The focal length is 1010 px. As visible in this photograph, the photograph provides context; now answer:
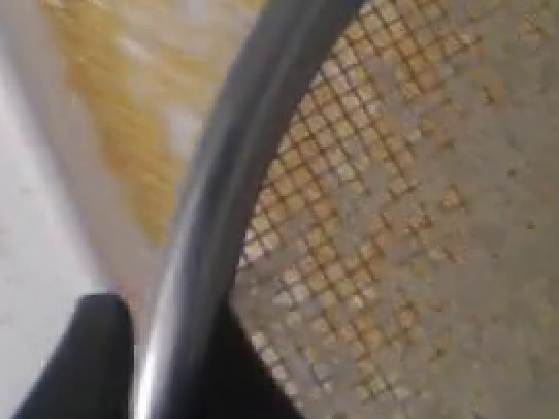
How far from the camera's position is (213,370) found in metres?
0.10

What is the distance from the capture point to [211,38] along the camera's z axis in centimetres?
23.4

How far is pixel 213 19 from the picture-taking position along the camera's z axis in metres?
0.23

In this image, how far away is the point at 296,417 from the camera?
92 millimetres

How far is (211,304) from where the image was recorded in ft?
0.33

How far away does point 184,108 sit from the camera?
23.4 cm

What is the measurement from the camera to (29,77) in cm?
22.2

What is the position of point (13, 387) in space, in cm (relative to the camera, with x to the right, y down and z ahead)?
(-6.1, 4.1, 23.3)

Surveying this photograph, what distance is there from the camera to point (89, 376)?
0.314 feet

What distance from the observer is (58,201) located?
0.742 feet
